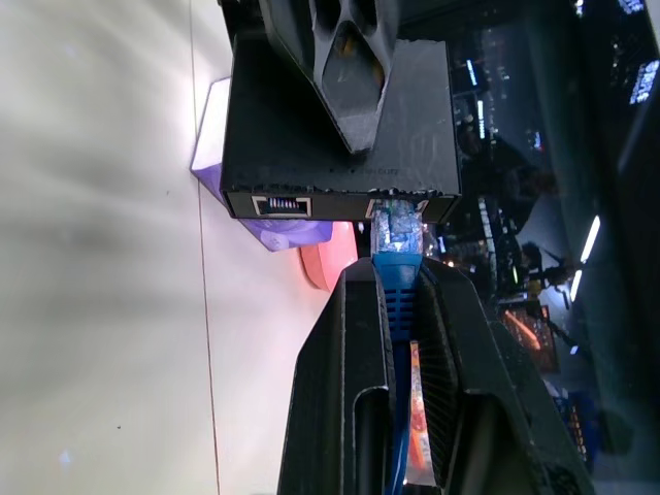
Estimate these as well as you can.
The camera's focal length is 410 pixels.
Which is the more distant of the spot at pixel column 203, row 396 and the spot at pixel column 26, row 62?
the spot at pixel column 203, row 396
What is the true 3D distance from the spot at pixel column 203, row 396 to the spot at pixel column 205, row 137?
approx. 0.210m
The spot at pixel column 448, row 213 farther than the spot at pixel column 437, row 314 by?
approx. 0.032m
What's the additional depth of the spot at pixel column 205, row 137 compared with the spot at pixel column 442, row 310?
approx. 0.276m
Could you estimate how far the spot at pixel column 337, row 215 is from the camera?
approx. 0.105m
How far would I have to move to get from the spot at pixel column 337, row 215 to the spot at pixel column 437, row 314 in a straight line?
approx. 0.042m
